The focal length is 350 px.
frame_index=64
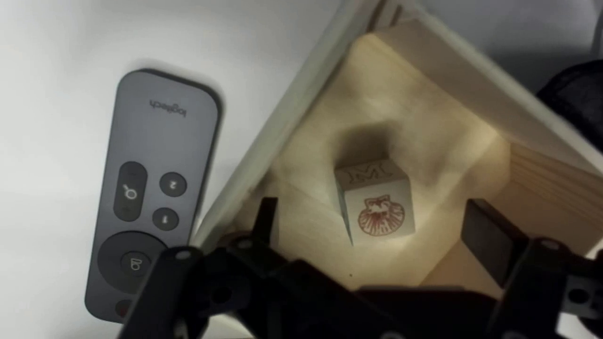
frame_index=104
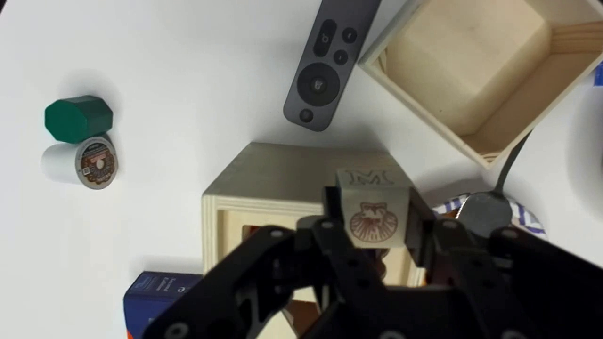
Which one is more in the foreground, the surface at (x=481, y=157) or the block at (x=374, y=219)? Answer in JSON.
{"result": "block at (x=374, y=219)"}
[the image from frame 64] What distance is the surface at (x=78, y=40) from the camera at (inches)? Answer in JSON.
{"result_in": 6.0}
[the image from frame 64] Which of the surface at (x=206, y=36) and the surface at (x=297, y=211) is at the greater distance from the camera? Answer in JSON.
{"result": "surface at (x=297, y=211)"}
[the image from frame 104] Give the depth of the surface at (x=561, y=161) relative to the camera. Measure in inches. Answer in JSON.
{"result_in": 13.1}
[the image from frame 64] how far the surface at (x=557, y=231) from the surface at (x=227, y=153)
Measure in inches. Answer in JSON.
{"result_in": 6.1}
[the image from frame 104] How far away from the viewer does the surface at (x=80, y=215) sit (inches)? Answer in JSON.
{"result_in": 14.8}
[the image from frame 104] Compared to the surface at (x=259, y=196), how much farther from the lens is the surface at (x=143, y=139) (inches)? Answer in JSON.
{"result_in": 5.2}
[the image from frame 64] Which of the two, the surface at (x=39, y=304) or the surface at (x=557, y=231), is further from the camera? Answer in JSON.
{"result": "surface at (x=39, y=304)"}
